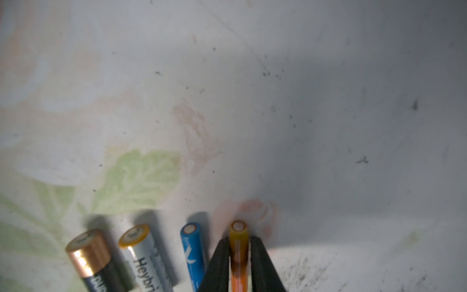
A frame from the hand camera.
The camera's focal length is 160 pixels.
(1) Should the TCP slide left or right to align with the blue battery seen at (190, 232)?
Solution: Easy: left.
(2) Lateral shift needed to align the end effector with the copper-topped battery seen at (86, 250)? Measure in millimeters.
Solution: 74 millimeters left to line up with the copper-topped battery seen at (86, 250).
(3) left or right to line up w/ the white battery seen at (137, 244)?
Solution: From what I can see, left.
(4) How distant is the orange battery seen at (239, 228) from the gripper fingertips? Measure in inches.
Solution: Roughly 0.6 inches.
